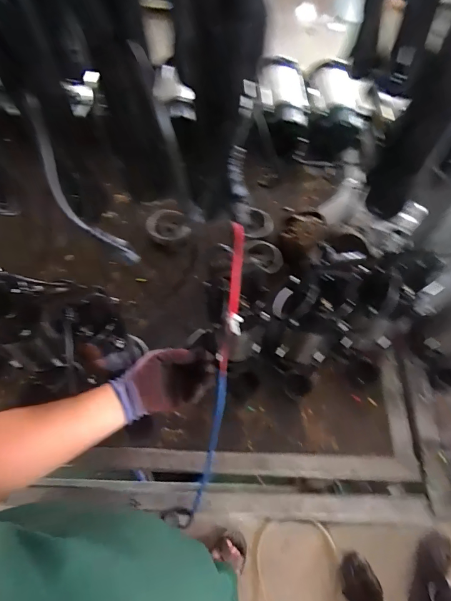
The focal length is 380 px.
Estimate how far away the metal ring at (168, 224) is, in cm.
90.1
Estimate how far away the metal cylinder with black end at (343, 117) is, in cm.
106.0
